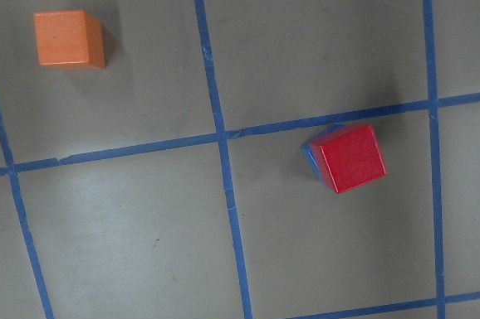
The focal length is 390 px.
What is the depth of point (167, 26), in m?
0.412
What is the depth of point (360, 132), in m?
0.335
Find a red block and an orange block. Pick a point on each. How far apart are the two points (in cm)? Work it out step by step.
Red block: pixel (347, 155), depth ≈ 34.0 cm
Orange block: pixel (69, 35), depth ≈ 36.9 cm
Difference in the image plane ≈ 28.3 cm
Depth difference = 36.9 - 34.0 = 2.9 cm
Total distance = sqrt(difference in the image plane^2 + depth difference^2) = sqrt(28.3^2 + 2.9^2) = 28.4 cm
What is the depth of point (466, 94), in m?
0.425
